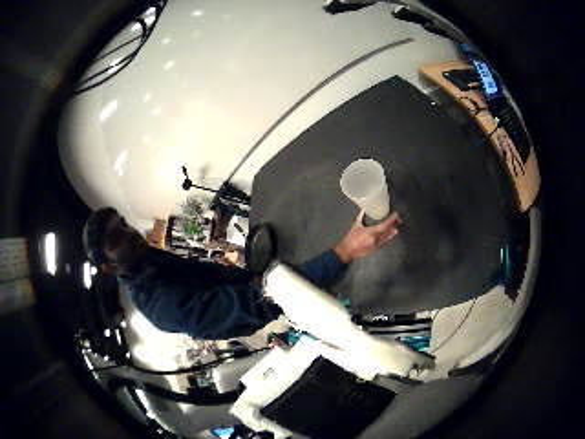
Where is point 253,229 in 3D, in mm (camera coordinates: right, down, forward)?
(-231, 76, 788)

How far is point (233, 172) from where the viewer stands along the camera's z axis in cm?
108.6

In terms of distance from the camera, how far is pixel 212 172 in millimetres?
1046

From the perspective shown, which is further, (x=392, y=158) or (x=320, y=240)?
(x=320, y=240)

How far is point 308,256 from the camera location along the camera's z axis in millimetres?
526

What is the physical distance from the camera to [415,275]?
256 mm

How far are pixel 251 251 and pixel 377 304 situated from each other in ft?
2.245

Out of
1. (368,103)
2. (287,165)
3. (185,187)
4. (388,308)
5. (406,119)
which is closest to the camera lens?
(388,308)

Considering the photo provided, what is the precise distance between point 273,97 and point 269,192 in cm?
53.9

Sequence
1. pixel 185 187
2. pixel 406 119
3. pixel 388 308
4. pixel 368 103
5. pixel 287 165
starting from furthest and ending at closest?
pixel 185 187 → pixel 287 165 → pixel 368 103 → pixel 406 119 → pixel 388 308

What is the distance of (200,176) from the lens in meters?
1.058

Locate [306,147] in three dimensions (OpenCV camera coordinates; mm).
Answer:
(68, -372, 708)

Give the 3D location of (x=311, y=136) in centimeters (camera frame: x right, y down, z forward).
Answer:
(9.8, -43.5, 69.7)

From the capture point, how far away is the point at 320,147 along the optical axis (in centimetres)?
62.2

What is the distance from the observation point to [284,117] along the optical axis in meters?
0.696

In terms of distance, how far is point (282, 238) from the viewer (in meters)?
0.660

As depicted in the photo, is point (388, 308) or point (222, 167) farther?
point (222, 167)

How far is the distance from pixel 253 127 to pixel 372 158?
0.680 meters

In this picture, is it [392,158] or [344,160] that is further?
[344,160]

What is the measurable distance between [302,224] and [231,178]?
2.865 ft

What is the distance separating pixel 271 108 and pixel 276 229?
648 mm

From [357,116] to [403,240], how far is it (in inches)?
21.18

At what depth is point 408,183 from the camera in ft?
1.045
